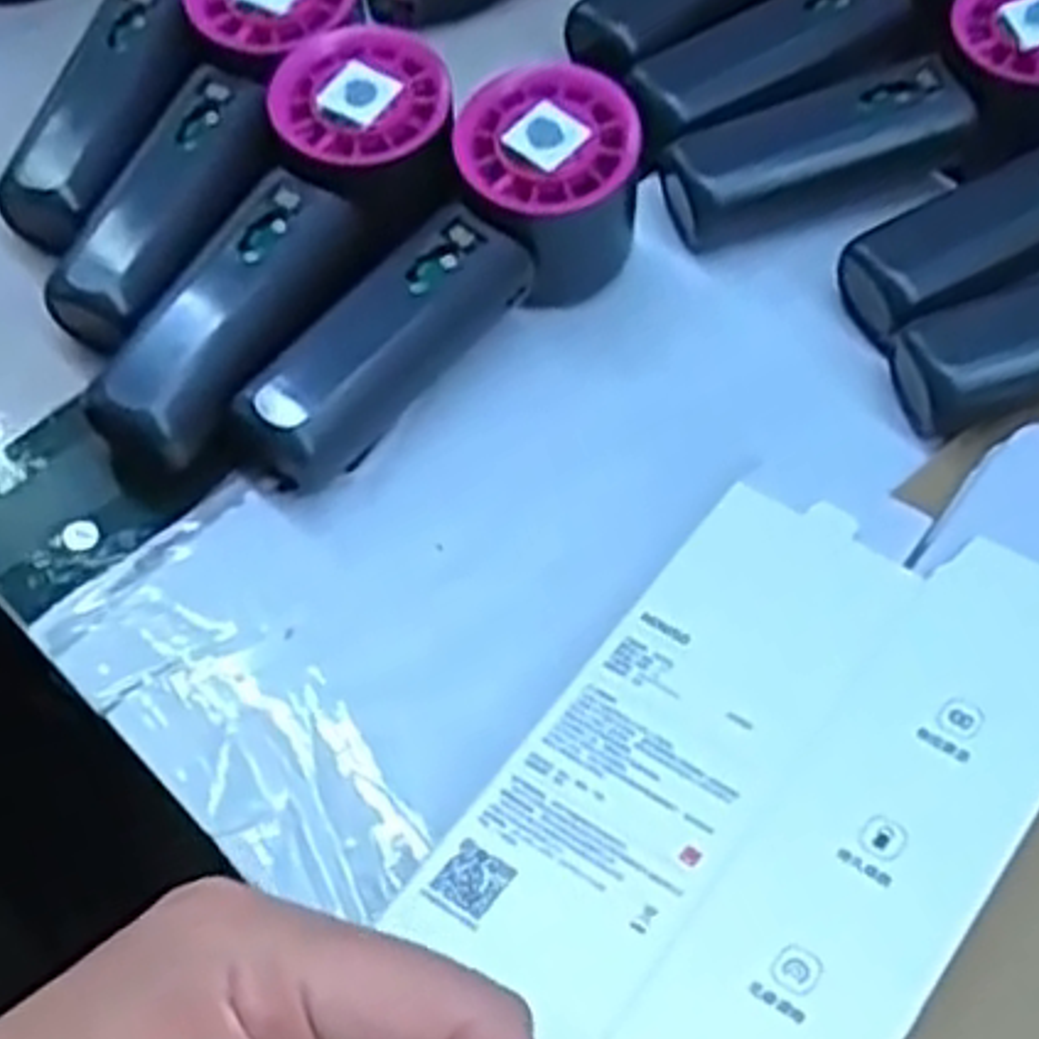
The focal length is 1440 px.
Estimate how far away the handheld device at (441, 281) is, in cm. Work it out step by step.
Edge pixels: (617, 84), (301, 492)
Physical size ≈ 16.1 cm
Size in pixels = √((617 − 301)² + (492 − 84)²) = 516 px
Distance = focal length × physical size / size in pixels = 1440 × 16.1 / 516 = 44.9 cm
